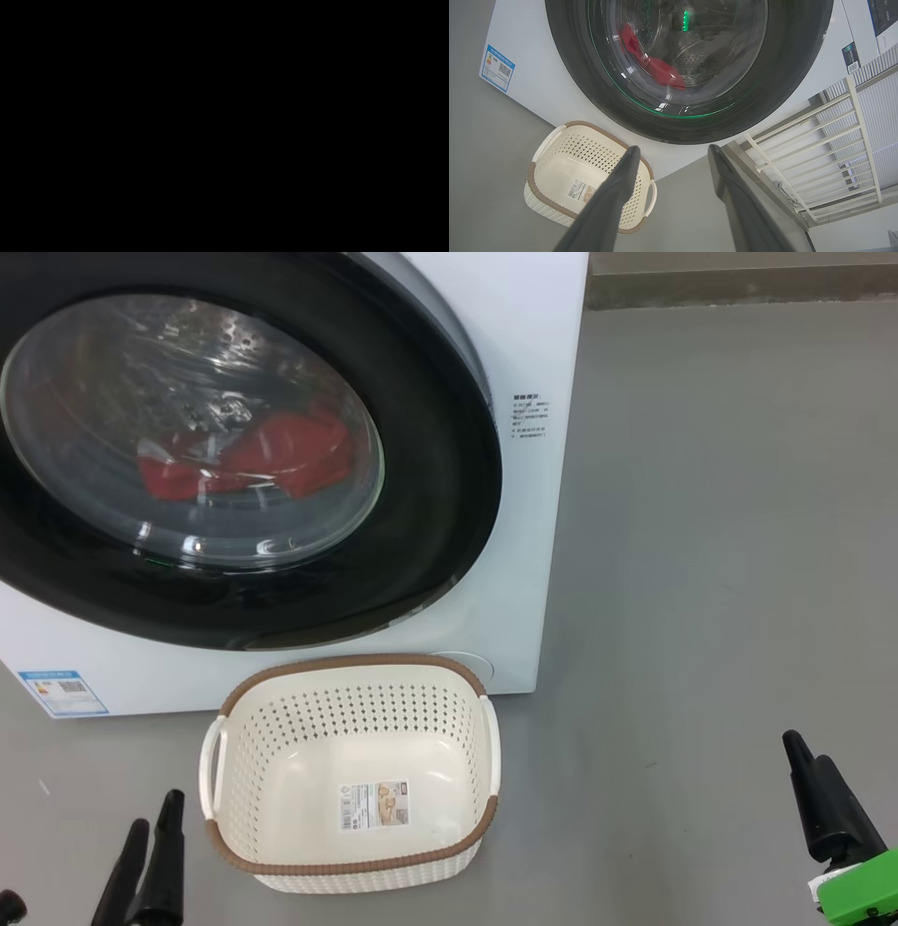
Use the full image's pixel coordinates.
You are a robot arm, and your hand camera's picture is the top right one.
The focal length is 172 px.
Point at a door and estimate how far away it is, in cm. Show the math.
Location: (782, 87)
Edges: (569, 72), (807, 72)
Apparent span = 807 - 569 = 238 px
Actual span ≈ 48.3 cm
Depth = focal length · actual span / apparent span = 172 · 48.3 / 238 = 34.9 cm
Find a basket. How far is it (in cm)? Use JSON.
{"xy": [530, 175], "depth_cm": 31.0}
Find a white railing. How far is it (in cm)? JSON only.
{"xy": [863, 126], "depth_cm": 145.6}
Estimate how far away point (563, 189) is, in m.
0.474
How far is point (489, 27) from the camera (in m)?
0.344
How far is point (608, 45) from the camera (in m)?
0.361
